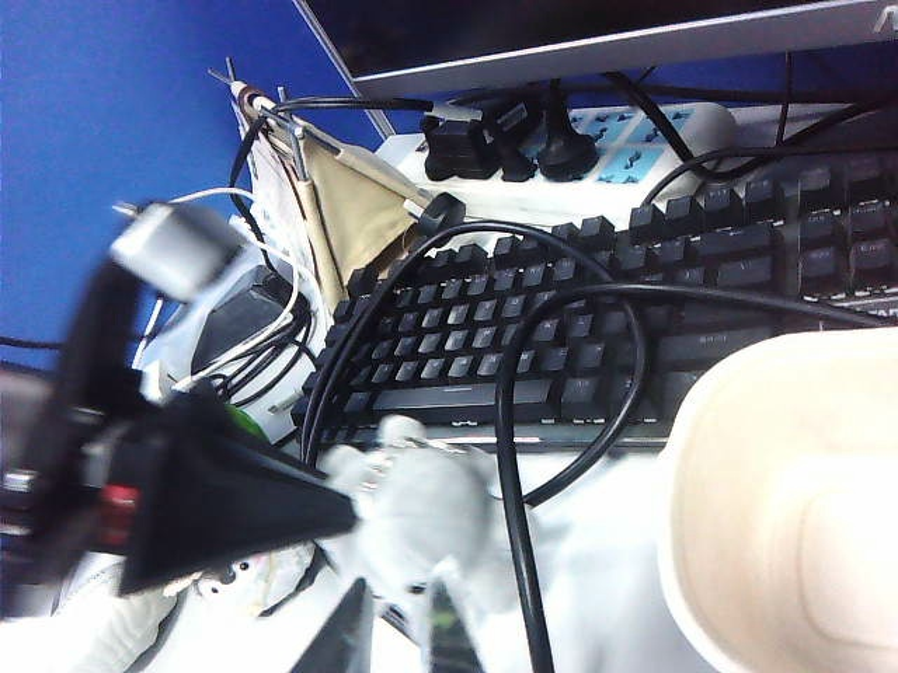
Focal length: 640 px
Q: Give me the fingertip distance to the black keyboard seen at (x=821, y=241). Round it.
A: Approximately 0.25 metres.
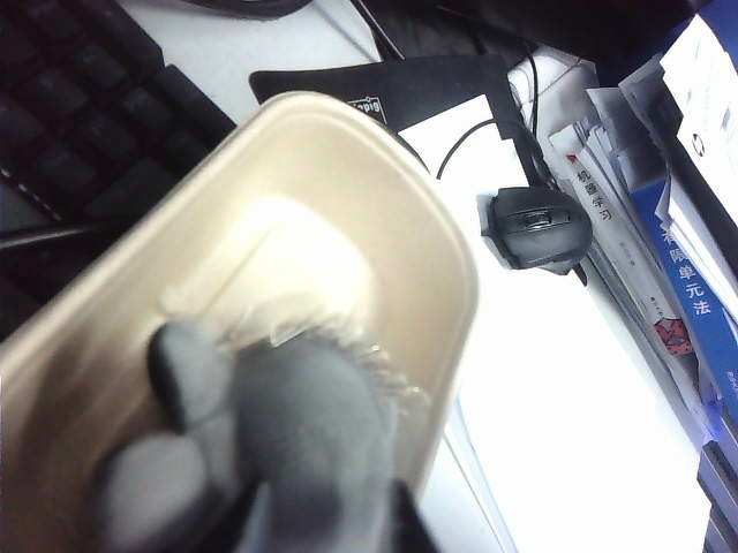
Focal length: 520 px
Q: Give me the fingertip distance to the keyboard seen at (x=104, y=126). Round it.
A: Approximately 0.14 metres.
